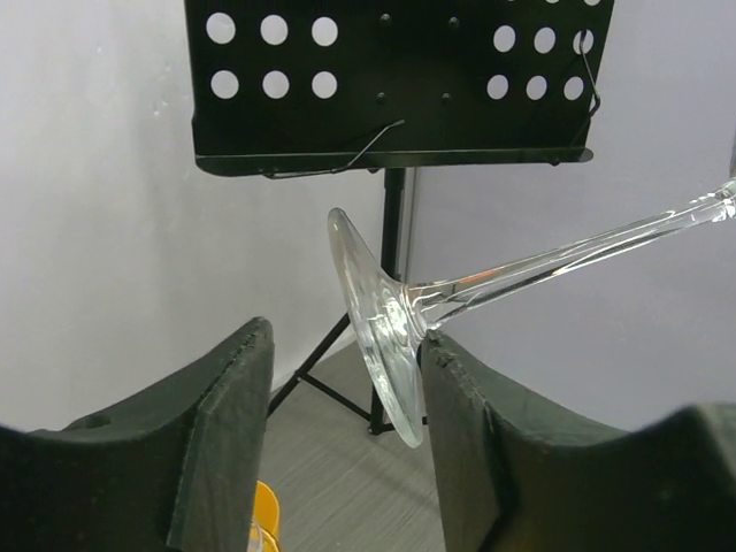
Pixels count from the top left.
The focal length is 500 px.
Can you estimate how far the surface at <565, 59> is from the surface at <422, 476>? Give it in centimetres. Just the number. 53.8
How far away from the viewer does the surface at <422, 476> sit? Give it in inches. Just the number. 26.8
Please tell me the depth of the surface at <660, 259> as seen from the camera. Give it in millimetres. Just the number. 688
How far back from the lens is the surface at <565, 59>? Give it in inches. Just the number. 19.3
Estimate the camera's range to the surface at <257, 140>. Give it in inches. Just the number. 17.4
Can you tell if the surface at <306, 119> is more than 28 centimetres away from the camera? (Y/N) Y
